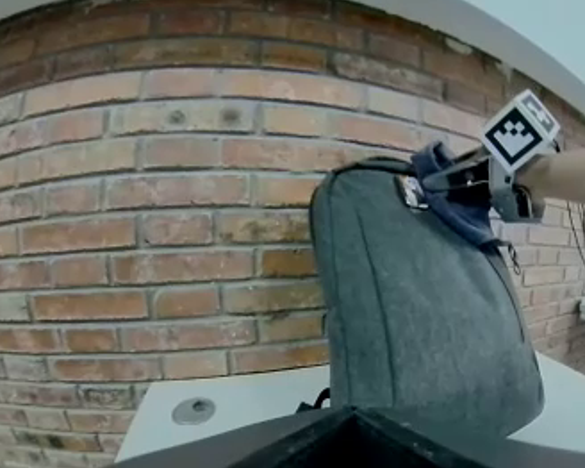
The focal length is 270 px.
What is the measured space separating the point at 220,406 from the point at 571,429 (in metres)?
0.53

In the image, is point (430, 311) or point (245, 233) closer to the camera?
point (430, 311)

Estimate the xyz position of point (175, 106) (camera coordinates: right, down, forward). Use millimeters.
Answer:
(-190, -206, 419)

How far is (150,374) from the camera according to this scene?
1.404 feet

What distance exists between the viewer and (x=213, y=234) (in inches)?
17.20

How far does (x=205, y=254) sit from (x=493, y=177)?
16.97 inches

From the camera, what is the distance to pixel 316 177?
45.6 cm

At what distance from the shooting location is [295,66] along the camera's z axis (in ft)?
1.44

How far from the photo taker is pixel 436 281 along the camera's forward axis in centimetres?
26.3

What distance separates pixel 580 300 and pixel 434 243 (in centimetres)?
90.4

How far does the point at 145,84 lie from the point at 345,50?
0.34m

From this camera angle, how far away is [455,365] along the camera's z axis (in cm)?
20.3

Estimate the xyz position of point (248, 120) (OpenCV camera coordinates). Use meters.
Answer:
(-0.074, -0.184, 0.436)

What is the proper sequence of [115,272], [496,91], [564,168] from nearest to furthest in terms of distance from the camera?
[564,168]
[115,272]
[496,91]

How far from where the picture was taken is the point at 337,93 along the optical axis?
45.2 cm

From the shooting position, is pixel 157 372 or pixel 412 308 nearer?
pixel 412 308

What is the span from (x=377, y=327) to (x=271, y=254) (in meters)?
0.25

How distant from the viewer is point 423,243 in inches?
12.14

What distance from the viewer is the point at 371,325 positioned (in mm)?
237

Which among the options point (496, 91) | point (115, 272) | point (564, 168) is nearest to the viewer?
point (564, 168)

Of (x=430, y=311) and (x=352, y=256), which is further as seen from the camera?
(x=352, y=256)

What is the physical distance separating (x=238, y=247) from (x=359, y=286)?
0.784 feet

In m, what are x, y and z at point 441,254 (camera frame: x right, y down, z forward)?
(0.182, 0.021, 0.295)
